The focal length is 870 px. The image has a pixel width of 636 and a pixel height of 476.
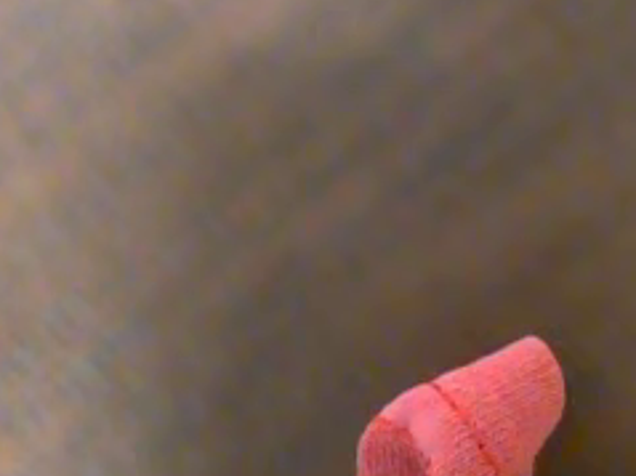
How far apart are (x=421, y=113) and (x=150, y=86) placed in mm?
34

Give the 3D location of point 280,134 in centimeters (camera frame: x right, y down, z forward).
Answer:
(-0.4, -1.3, 10.7)

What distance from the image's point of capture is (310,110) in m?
0.106

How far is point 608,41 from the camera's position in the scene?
9.8 cm

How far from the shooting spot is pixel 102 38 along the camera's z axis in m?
0.114

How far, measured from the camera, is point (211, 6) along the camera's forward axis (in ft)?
0.364

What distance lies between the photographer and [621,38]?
0.321ft

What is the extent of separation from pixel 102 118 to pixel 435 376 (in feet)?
0.171

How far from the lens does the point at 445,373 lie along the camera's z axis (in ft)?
0.322

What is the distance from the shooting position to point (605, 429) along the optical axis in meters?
0.093

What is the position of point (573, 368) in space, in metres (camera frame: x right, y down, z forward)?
(0.029, 0.015, 0.095)

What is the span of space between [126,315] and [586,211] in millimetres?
56

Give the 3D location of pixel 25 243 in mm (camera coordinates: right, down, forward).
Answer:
(-35, 1, 113)

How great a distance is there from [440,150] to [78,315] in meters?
0.048

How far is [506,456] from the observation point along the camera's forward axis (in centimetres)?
9.0

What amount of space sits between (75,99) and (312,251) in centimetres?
3.6

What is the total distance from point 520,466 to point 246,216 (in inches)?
1.71

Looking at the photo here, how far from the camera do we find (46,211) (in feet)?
0.372
